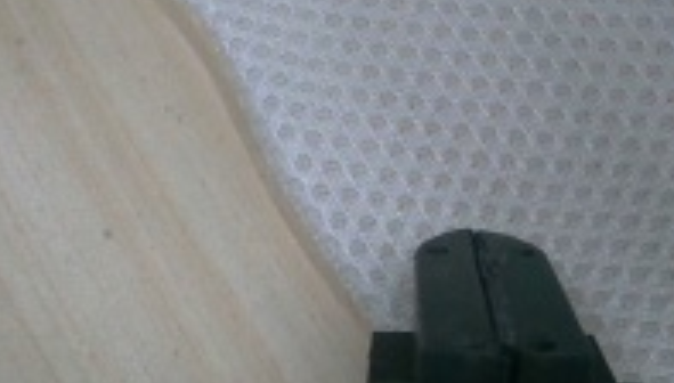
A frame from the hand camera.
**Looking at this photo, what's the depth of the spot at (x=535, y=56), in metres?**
0.109 m

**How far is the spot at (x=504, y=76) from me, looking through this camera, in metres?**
0.109 m

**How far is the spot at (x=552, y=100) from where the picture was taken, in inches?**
4.2 in

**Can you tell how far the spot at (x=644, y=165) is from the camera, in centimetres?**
10.3 cm

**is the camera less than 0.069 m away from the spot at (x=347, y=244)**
No

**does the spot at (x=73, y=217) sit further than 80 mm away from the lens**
Yes

